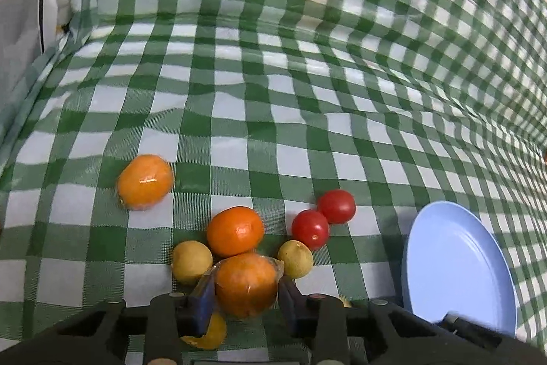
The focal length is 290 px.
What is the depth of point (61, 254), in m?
0.166
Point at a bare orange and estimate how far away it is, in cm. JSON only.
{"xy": [235, 231], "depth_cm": 18.0}
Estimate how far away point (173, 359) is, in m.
0.062
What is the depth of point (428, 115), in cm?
37.7
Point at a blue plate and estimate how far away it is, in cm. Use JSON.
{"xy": [460, 264], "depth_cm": 24.8}
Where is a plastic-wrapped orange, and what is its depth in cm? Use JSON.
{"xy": [246, 284], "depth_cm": 13.6}
